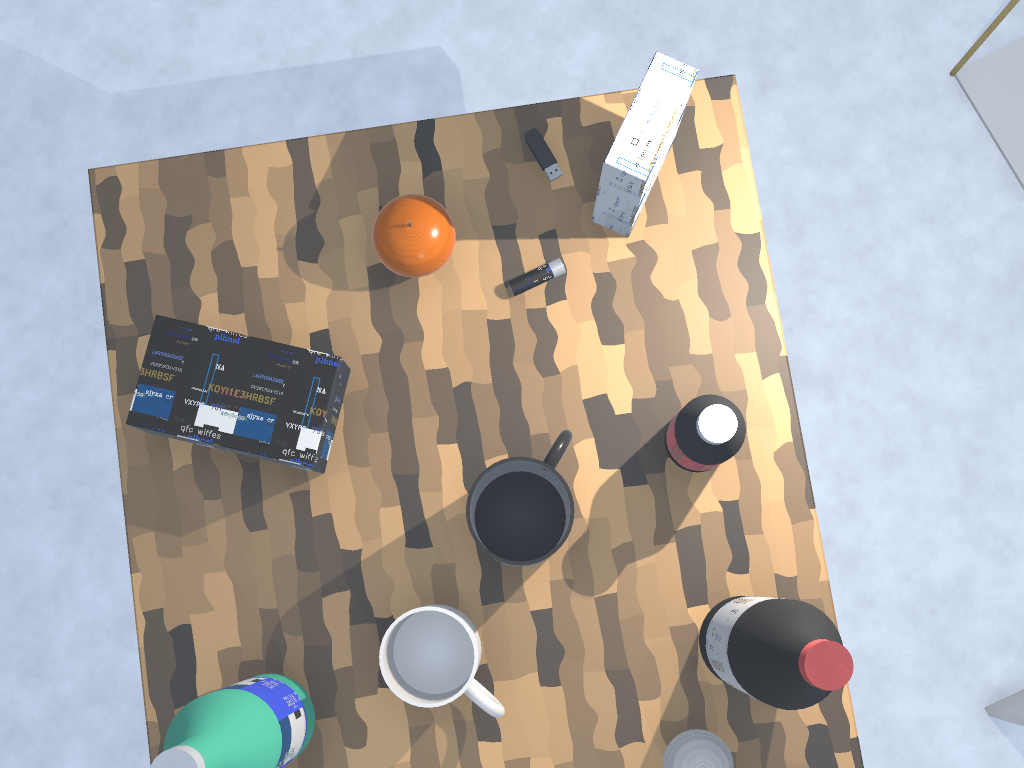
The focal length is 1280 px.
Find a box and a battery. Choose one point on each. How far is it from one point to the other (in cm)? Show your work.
Box: pixel (642, 143), depth ≈ 97.7 cm
Battery: pixel (537, 277), depth ≈ 111.6 cm
Gap across the image ≈ 11.9 cm
Depth gap = 111.6 - 97.7 = 13.9 cm
Straight-line distance = sqrt(gap across the image^2 + depth gap^2) = sqrt(11.9^2 + 13.9^2) = 18.3 cm
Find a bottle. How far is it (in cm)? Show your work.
Position in the image: (705, 433)
Opposite edges: (681, 410), (729, 458)
Size in pixels = sqrt((729 - 681)^2 + (458 - 410)^2) = 68 px
Physical size ≈ 5.4 cm
Depth = focal length * physical size / size in pixels = 1280 * 5.4 / 68 = 101.6 cm
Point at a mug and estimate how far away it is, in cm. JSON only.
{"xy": [434, 659], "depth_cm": 107.7}
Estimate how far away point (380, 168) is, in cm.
114.6
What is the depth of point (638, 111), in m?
0.980
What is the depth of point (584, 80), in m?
2.140
